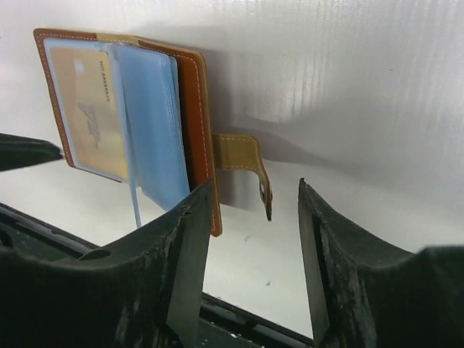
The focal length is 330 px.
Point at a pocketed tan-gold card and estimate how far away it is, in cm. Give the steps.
Location: (84, 80)
Edges: (77, 49), (99, 171)
Size in the image = sqrt((99 - 77)^2 + (171 - 49)^2) = 124 px
True size ≈ 8.6 cm
Depth = focal length * true size / size in the image = 330 * 8.6 / 124 = 22.9 cm
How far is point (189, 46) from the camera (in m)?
0.176
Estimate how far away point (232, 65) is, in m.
0.169
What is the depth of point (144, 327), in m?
0.069
